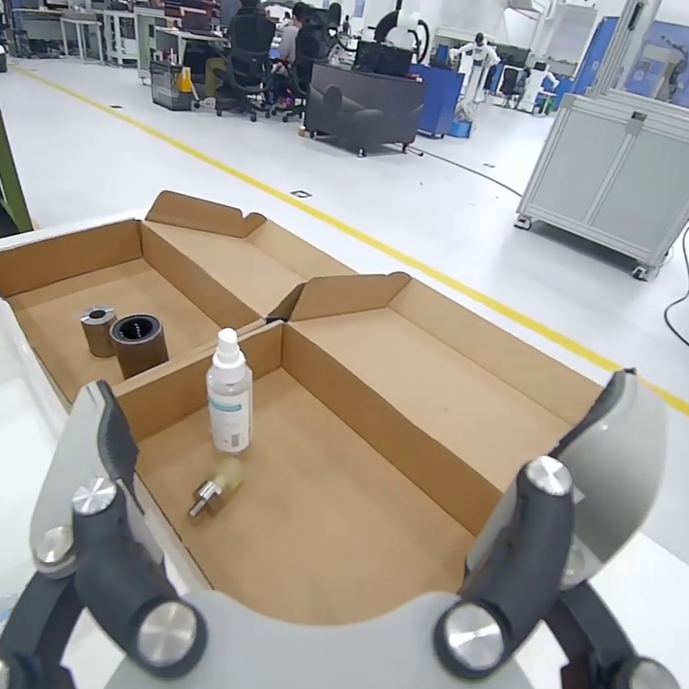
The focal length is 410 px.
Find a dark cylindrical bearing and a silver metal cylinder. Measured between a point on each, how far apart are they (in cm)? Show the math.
Dark cylindrical bearing: pixel (138, 334), depth ≈ 44.0 cm
Silver metal cylinder: pixel (97, 322), depth ≈ 45.2 cm
Difference in the image plane ≈ 5.4 cm
Depth difference = 45.2 - 44.0 = 1.2 cm
Straight-line distance = √(difference in the image plane² + depth difference²) = √(5.4² + 1.2²) = 5.5 cm
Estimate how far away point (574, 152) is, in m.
2.152
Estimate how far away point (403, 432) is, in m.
0.394
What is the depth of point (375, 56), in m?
3.048
